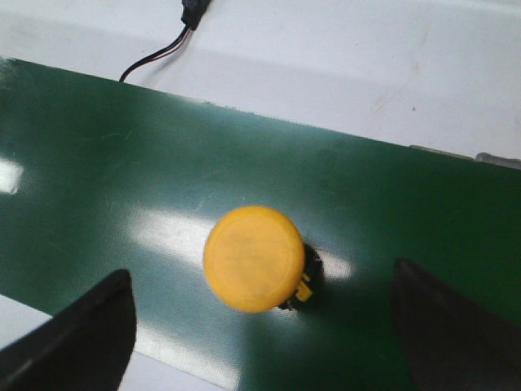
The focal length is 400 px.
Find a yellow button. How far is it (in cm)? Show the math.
Pixel: (254, 250)
Edge pixels: (253, 205), (253, 311)
Size in the image = 311 − 205 = 106 px
Physical size ≈ 3.8 cm
Depth = focal length × physical size / size in the image = 400 × 3.8 / 106 = 14.3 cm
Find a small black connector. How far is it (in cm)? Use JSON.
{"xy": [196, 14], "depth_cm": 34.4}
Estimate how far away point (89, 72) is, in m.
0.356
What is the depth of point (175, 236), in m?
0.228
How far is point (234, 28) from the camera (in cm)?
34.1
